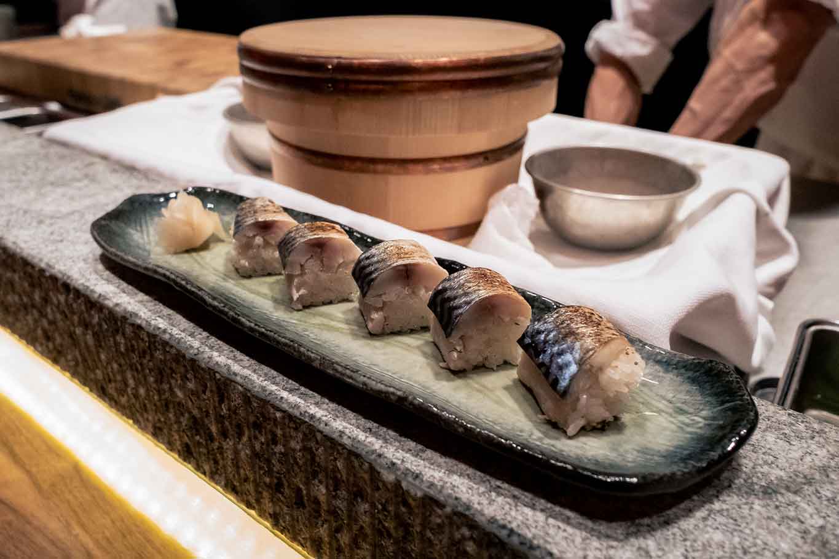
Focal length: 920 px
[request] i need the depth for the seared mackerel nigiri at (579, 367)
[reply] 17.4 inches
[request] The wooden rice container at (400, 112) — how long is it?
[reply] 8.4 inches
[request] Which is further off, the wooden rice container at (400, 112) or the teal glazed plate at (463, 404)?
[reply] The wooden rice container
